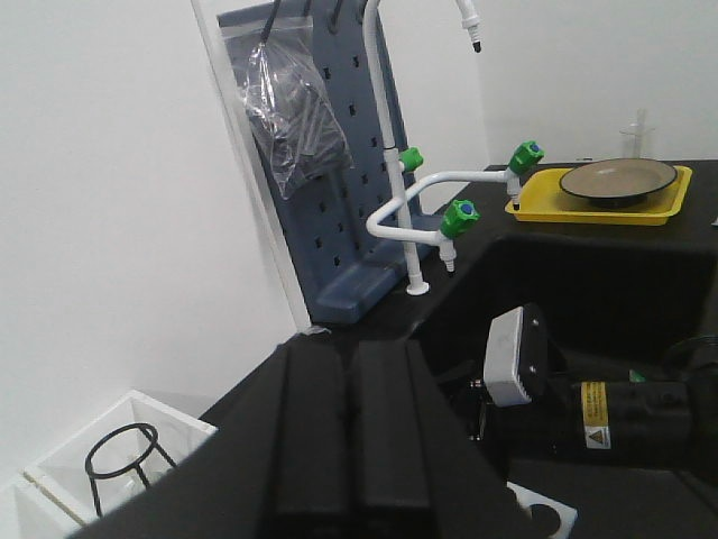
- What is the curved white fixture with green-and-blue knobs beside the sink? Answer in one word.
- Faucet
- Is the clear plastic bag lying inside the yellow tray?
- No, it's hanging by the blue board.
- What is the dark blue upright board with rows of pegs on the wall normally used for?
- Drying labware
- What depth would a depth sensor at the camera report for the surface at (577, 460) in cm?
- 38.3 centimeters
